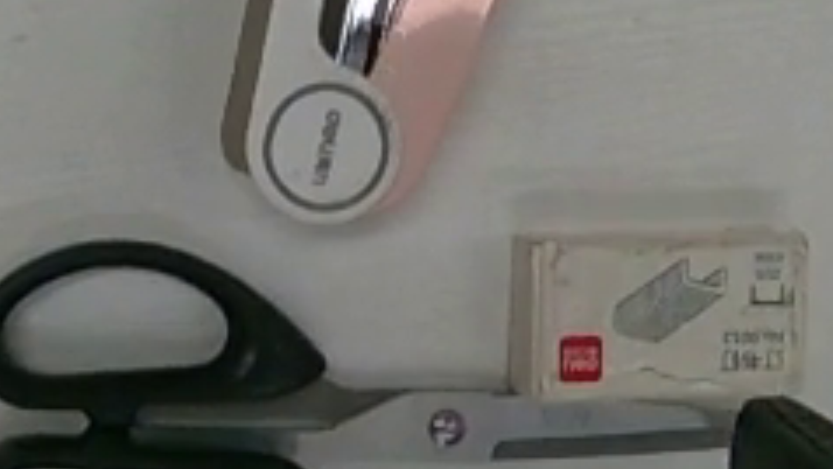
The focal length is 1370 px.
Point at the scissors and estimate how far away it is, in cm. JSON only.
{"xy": [428, 425], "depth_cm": 25.6}
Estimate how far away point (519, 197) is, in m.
0.257
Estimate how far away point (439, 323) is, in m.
0.257
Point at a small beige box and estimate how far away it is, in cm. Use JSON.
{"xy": [656, 320], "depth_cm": 25.0}
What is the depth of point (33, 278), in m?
0.232
